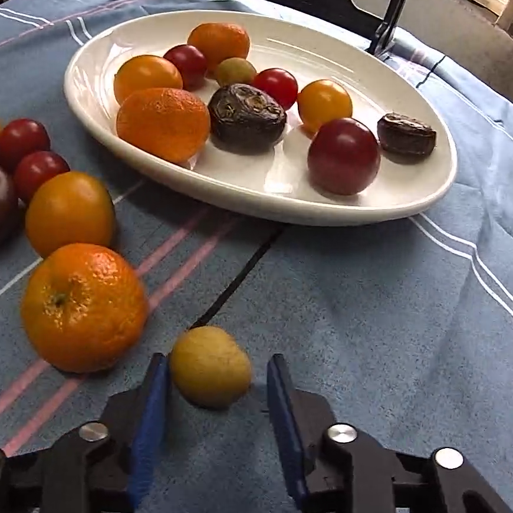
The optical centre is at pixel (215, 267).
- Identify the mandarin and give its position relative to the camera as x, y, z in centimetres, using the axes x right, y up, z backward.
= -4.0, -1.1, -10.3
